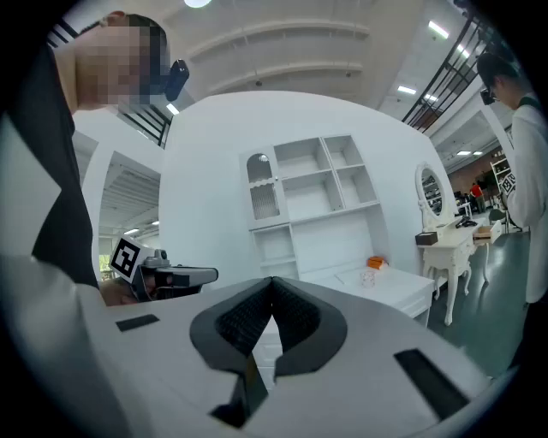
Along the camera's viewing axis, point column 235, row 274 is 111 cm out.
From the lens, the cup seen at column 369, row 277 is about 62 cm away.
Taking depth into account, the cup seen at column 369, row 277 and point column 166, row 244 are 196 cm apart.
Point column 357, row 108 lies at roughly 120 cm from the camera.
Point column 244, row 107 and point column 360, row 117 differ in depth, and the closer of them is point column 360, row 117.
